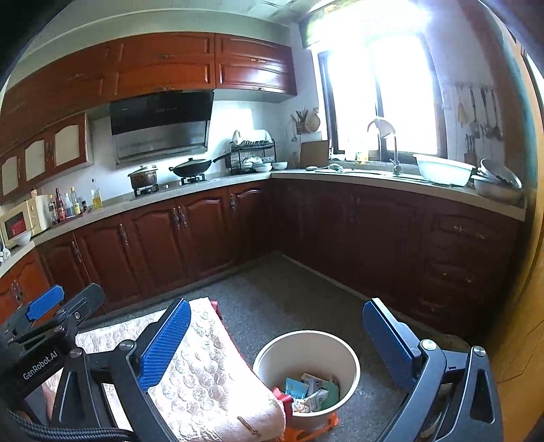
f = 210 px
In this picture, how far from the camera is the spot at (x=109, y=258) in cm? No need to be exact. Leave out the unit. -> 112
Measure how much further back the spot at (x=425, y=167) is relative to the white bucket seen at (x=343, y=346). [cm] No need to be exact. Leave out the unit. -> 28
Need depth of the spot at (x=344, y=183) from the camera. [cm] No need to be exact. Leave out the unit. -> 115
